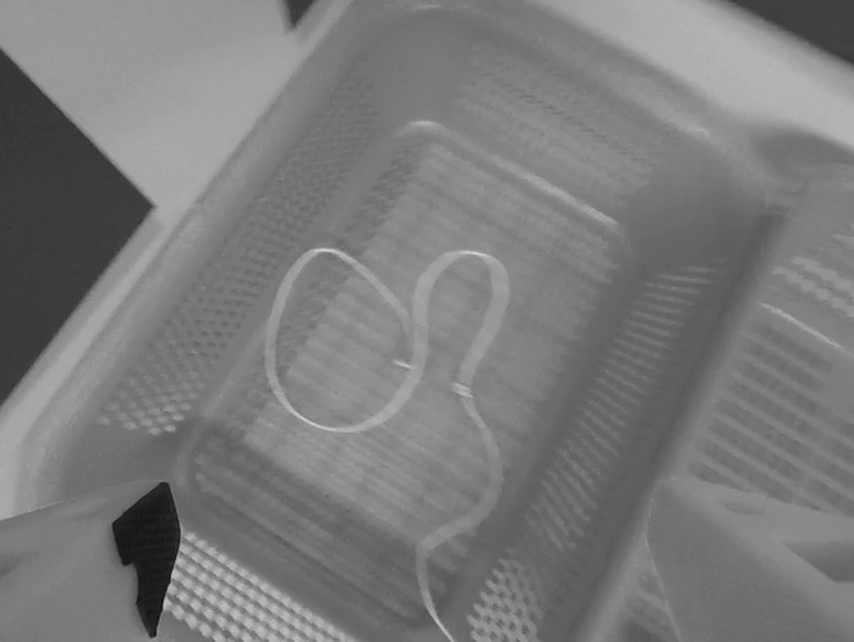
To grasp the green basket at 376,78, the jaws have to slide left.
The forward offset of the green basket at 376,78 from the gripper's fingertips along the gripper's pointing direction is 29 cm.
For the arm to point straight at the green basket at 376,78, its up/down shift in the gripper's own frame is 5 cm up.
